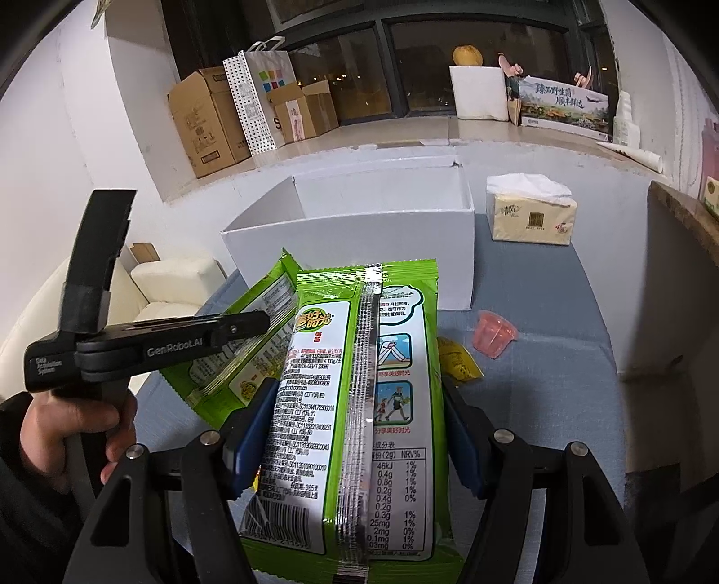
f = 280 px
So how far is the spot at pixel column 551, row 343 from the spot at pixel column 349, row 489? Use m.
It comes to 0.26 metres.
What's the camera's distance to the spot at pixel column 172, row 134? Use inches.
Its depth is about 27 inches.
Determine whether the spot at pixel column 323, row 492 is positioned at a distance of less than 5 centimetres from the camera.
no
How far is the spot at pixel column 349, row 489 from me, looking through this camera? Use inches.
That's 3 inches.
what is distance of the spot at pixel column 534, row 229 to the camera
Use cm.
It's roughly 33 centimetres from the lens.
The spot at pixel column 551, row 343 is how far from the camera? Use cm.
23 centimetres, roughly.
